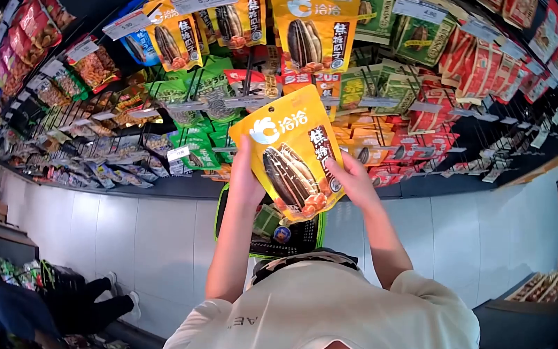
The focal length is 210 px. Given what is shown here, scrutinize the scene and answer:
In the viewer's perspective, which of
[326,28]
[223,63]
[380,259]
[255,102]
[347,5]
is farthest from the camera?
[223,63]

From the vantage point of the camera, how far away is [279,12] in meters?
0.303

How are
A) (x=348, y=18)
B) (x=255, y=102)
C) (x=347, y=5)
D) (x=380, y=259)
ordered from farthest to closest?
(x=255, y=102), (x=380, y=259), (x=348, y=18), (x=347, y=5)

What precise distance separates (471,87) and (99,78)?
1.050 meters

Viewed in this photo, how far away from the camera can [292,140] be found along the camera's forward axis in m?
0.341

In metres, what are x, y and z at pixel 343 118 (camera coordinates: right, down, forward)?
(0.267, -0.230, 0.835)

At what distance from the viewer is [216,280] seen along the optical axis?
0.355 meters

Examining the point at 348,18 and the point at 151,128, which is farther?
the point at 151,128

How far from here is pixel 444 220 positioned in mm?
1225

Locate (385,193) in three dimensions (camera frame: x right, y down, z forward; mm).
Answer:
(734, 138, 1339)

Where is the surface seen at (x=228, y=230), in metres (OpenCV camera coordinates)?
(-0.088, 0.097, 0.356)

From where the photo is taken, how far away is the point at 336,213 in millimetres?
1374

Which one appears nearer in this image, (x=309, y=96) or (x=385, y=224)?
(x=309, y=96)

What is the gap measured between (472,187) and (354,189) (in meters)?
1.654

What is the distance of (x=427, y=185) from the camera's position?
4.108ft

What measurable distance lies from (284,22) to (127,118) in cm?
81.1

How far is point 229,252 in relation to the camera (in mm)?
357

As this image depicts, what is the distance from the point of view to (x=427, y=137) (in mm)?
789

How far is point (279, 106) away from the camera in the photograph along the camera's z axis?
12.65 inches

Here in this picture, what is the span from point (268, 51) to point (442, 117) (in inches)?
26.92

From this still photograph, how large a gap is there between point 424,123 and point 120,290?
7.552ft

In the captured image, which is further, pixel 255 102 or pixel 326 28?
pixel 255 102

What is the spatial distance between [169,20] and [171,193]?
52.86 inches
